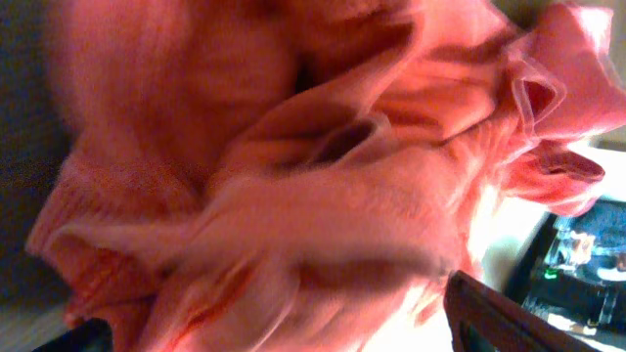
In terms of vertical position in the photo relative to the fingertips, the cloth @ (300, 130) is further up.
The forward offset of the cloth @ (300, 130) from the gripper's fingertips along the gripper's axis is 3 centimeters.
